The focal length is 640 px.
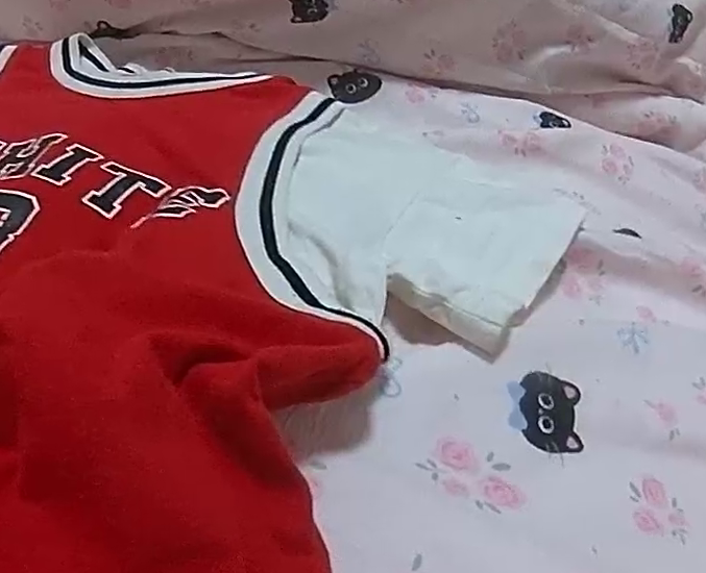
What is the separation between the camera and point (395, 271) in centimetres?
23.2

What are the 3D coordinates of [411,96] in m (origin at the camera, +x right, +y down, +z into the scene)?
(0.040, -0.123, 0.399)

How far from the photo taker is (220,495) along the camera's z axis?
0.14 m

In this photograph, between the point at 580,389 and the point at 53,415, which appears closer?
the point at 53,415

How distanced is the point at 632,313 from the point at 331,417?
162 mm

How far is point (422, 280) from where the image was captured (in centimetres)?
23.0

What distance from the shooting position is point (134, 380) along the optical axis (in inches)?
5.70

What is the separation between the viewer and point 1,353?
5.56 inches

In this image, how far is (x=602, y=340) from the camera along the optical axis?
244mm

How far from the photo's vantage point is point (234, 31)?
15.28 inches

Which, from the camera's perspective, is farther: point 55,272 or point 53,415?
point 55,272

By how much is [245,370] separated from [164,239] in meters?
0.10

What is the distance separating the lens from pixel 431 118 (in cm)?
39.1

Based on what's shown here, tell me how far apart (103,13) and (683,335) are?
388mm

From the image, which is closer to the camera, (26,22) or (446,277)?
(446,277)

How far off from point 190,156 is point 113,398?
0.18 metres

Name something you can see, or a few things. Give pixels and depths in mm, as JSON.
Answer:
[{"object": "pink cat-print bedsheet", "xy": [617, 495], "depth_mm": 194}, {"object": "red basketball jersey", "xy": [1, 390], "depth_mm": 141}]

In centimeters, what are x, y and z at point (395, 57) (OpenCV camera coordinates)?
(3.2, -15.1, 40.0)
